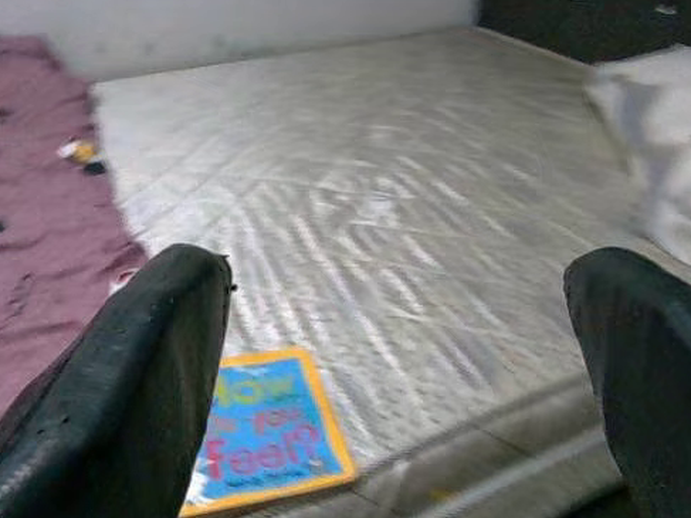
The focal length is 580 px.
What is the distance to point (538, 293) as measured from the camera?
2.381ft

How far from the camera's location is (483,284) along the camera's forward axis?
2.435ft

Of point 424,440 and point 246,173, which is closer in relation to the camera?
point 424,440

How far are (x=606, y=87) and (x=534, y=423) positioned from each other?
80.4 cm

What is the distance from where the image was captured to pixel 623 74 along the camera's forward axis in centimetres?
109.8

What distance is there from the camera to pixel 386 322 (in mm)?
689

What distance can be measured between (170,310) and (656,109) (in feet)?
3.411

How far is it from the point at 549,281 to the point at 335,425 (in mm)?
350

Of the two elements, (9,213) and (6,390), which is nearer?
(6,390)

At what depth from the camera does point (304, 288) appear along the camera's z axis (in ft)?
2.445

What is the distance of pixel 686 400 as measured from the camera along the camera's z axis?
0.229 ft

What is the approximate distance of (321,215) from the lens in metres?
0.895

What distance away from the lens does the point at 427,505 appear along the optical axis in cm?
55.2

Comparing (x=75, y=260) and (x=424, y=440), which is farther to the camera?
(x=75, y=260)

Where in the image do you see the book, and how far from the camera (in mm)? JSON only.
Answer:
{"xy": [263, 432], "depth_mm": 551}

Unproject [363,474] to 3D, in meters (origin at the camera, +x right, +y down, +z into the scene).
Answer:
(0.017, 0.192, 0.528)

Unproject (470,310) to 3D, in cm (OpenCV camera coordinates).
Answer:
(15.1, 6.1, 70.1)

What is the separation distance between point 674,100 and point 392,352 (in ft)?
2.142
